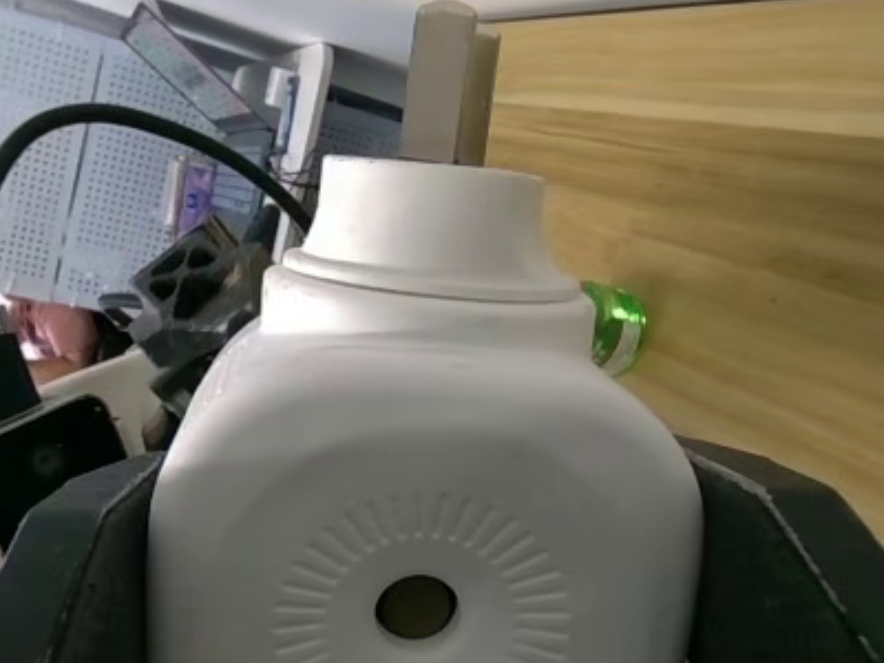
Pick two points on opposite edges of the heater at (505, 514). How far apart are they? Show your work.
Actual size ≈ 5.4 cm
Endpoints: (156, 500), (699, 522)
Apparent size = √((699 − 156)² + (522 − 500)²) = 543 px
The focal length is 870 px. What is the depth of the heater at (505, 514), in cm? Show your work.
Distance from the camera = focal length × actual size ÷ apparent size = 870 × 5.4 ÷ 543 = 8.7 cm
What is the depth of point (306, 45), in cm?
105.0
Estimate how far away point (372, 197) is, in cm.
8.8
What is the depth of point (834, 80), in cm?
36.6
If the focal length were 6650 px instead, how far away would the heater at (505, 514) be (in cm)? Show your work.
Distance from the camera = focal length × actual size ÷ apparent size = 6650 × 5.4 ÷ 543 = 66.1 cm
